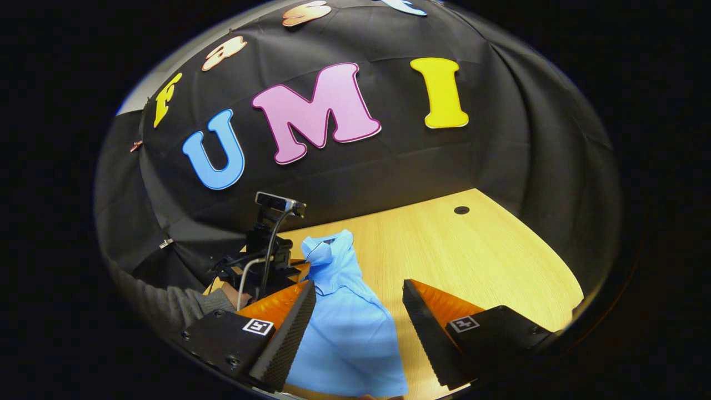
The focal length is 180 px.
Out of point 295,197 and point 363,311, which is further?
point 295,197

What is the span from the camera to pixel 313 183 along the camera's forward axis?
0.63 m

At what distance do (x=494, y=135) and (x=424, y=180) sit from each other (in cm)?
36.8

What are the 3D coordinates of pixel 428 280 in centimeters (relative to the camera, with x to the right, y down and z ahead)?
(14.6, 17.4, 30.8)

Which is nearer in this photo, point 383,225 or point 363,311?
point 363,311

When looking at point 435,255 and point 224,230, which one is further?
point 224,230

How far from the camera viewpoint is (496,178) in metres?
0.57

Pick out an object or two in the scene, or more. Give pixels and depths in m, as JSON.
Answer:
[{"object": "sky-blue polo shirt", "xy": [347, 328], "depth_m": 0.254}]

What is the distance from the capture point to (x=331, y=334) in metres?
0.24

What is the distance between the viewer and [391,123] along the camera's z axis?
503mm

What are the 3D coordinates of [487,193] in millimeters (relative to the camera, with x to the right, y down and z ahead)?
(566, -56, 612)

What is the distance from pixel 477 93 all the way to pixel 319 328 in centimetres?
88.4

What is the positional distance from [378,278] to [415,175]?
416 mm

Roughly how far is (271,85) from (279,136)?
0.726 feet

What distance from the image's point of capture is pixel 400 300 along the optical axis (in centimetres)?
28.5

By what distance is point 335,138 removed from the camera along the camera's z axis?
1.758ft

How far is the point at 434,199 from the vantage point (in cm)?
64.0

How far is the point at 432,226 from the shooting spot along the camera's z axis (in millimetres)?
484
